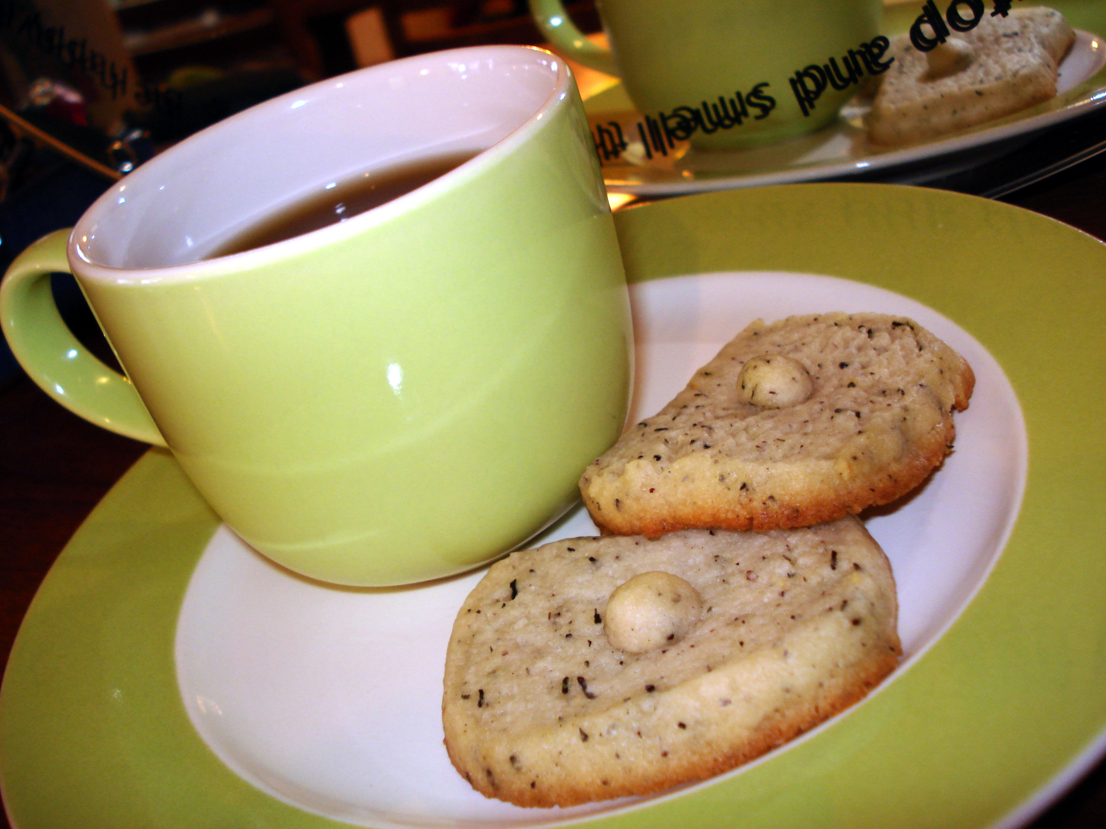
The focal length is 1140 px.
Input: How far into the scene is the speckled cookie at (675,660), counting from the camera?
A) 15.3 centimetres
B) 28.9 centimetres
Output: A)
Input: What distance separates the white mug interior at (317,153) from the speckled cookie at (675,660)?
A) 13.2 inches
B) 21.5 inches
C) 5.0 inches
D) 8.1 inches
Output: C)
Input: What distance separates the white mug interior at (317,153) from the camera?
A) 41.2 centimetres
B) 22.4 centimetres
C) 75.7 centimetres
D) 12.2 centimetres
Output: B)
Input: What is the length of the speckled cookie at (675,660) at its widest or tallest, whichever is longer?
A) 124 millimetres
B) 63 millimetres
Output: B)
